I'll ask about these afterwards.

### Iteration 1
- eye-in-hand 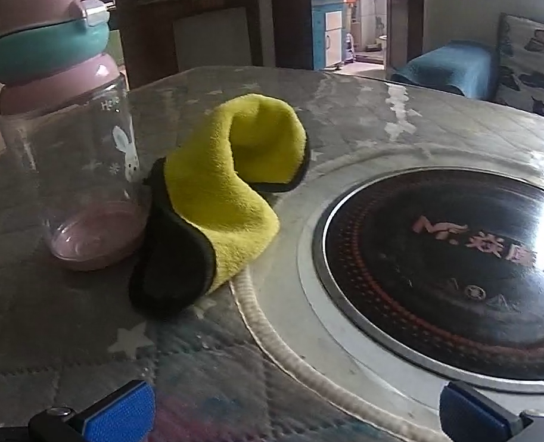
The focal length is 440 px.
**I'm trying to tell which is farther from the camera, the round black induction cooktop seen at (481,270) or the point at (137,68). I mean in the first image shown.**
The point at (137,68) lies farther out.


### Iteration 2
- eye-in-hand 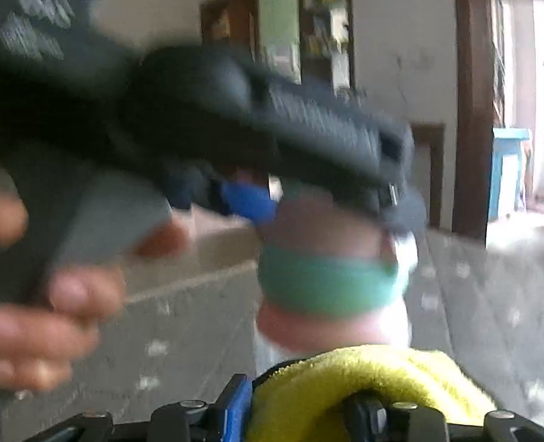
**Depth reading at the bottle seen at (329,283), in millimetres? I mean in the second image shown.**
About 208 millimetres.

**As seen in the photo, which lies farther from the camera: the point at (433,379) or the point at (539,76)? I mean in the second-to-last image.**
the point at (539,76)


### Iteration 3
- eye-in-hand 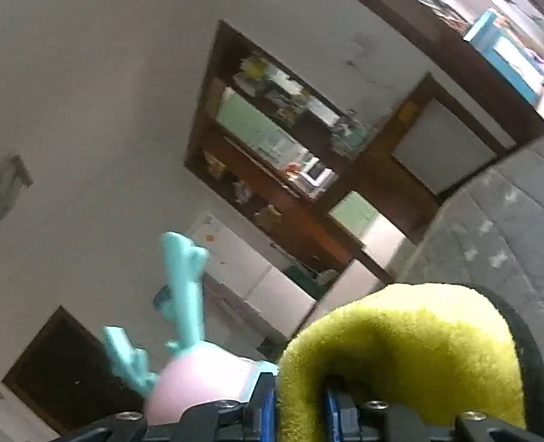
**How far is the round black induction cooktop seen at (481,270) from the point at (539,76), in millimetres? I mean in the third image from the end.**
1716 millimetres or so.


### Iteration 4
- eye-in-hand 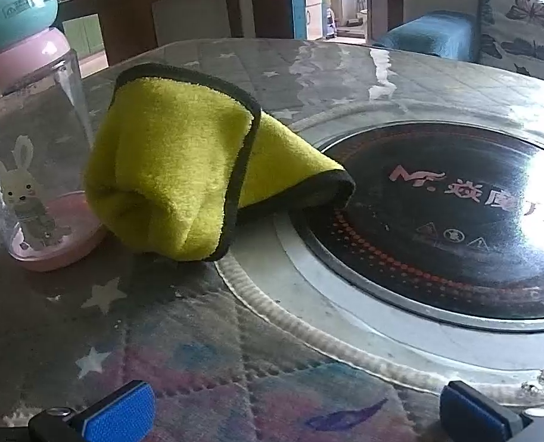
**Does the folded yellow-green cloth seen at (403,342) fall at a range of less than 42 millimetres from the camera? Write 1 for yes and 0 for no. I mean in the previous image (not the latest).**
0

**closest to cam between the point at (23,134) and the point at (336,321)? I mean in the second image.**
The point at (23,134) is nearer the lens.

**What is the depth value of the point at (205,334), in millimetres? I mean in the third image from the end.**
Maybe 483 millimetres.

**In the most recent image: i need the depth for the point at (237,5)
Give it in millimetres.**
2543 millimetres or so.

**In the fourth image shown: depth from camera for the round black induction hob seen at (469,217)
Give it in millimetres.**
It's roughly 267 millimetres from the lens.

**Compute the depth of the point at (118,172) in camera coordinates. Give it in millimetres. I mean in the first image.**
Approximately 271 millimetres.

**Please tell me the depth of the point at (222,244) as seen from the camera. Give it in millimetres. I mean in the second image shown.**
The point at (222,244) sits about 3261 millimetres away.

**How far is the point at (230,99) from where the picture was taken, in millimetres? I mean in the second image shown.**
It's roughly 127 millimetres from the lens.

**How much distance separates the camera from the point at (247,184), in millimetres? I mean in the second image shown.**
Maybe 251 millimetres.

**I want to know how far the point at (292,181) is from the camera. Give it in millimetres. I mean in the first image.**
About 341 millimetres from the camera.

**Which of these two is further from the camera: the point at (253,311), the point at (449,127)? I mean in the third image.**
My answer is the point at (253,311).

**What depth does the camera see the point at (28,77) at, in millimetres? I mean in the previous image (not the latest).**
It's 2824 millimetres away.

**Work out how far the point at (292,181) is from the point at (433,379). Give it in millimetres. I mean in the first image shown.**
Roughly 190 millimetres in a straight line.

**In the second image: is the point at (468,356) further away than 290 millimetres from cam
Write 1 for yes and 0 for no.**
1

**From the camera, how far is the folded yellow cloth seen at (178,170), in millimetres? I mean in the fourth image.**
Around 199 millimetres.

